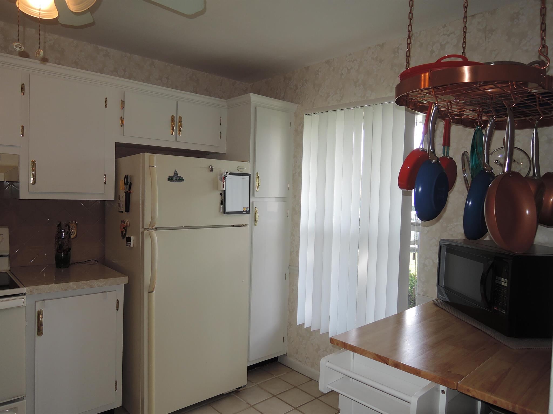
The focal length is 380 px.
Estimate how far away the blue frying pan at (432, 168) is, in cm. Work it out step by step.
Edges: (437, 105), (422, 221)
Physical size ~ 36.0 cm
Size in the image = sqrt((437 - 422)**2 + (221 - 105)**2) = 117 px
Distance = focal length * physical size / size in the image = 380 * 36.0 / 117 = 116.9 cm
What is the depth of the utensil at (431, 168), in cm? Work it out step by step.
Edges: (435, 104), (426, 221)
Physical size ~ 36.3 cm
Size in the image = sqrt((435 - 426)**2 + (221 - 104)**2) = 117 px
Distance = focal length * physical size / size in the image = 380 * 36.3 / 117 = 117.9 cm
